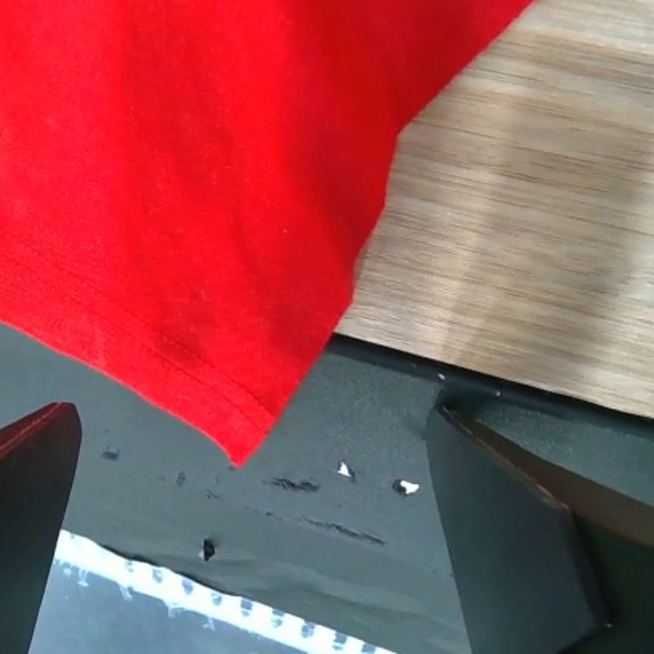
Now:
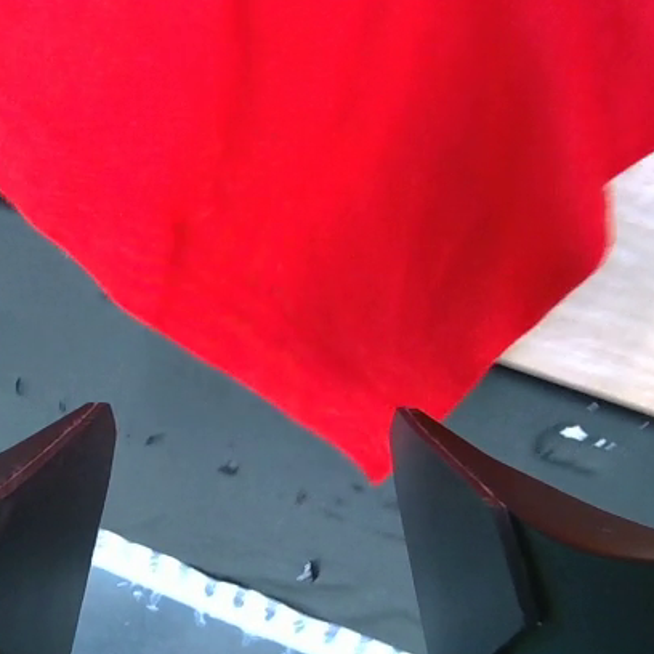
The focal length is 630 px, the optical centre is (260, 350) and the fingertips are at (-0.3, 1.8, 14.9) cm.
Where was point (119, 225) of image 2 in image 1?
out of view
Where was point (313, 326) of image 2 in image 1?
[145, 310]
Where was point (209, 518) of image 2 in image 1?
[106, 501]
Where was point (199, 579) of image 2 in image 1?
[116, 557]
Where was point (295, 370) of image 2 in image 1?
[141, 356]
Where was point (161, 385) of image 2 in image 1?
[29, 377]
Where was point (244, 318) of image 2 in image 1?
[82, 308]
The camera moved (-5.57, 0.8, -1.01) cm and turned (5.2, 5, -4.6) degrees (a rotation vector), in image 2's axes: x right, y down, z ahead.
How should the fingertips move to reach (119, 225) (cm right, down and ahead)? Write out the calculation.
In image 1: out of view, so can't triangulate
Depth by eye ≈ 16.8 cm
Right of the camera = (x - centre x) · depth / focal length = (119 - 260) · 16.8 / 630 = -3.8 cm
Down from the camera = (y - centre y) · depth / focal length = (225 - 350) · 16.8 / 630 = -3.3 cm
Offset = (right, down, depth) - fingertips = (-3.8, -3.3, 16.8) - (-0.3, 1.8, 14.9) = (-3.5, -5.1, 1.9) cm
Between the fingers? no
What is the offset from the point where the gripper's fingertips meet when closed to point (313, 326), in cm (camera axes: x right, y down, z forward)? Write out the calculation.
In image 1: (145, 310)
Lens distortion: small
Corrected for the turn = (145, 310) rotated by (-5.2, -5, 4.6) degrees = (89, 355)
Shift in x = 89 - 313 = -224 px
Pixels from centre = 89 - 260 = -171 px
Depth = (focal length · move right - pixels from centre · move ahead) / shift = (630 · (-5.57) - (-171) · (-1.01)) / (-224) = (-3509.1 - 172.71) / (-224) = -3681.81 / (-224) = 16.4 cm
Right of the camera = (x - centre x) · depth / focal length = (313 - 260) · 16.4 / 630 = 1.4 cm
Down from the camera = (y - centre y) · depth / focal length = (326 - 350) · 16.4 / 630 = -0.6 cm
Offset = (right, down, depth) - fingertips = (1.4, -0.6, 16.4) - (-0.3, 1.8, 14.9) = (1.7, -2.4, 1.5) cm
Between the fingers? no
